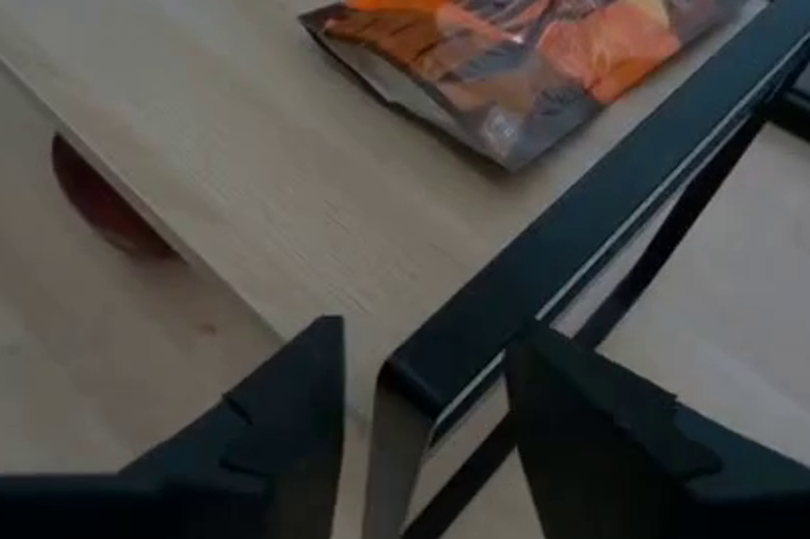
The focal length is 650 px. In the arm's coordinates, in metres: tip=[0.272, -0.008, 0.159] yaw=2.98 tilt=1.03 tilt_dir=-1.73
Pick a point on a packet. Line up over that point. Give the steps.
Packet: pixel (514, 37)
Where the gripper would land: (427, 337)
Error right in the image ≈ 0.030 m
Error up in the image ≈ 0.097 m
Image right, in the arm's axes = (cos(yaw), sin(yaw)) = (cos(2.98), sin(2.98)) = (-0.987, 0.161)
Image up, in the arm's axes = (-sin(yaw), cos(yaw)) = (-0.161, -0.987)
Move = error right × image right + error up × image up = 0.030 × (-0.987, 0.161) + 0.097 × (-0.161, -0.987) = (-0.045, -0.091) m
Target = tip + move = (0.272, -0.008) + (-0.045, -0.091) = (0.227, -0.099) m
Length of the move = √((-0.045)² + (-0.091)²) = 0.102 m
Lined up to begin with (within 0.02 m)? 0.102 ≥ 0.02, so no
